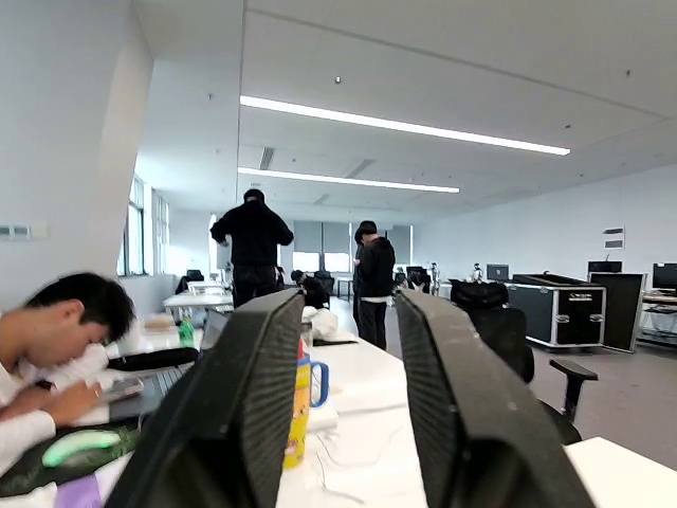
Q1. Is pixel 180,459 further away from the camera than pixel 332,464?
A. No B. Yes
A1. A.

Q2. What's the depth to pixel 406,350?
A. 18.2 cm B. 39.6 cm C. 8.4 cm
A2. C.

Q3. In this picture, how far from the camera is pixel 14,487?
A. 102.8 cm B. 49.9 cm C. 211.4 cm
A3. B.

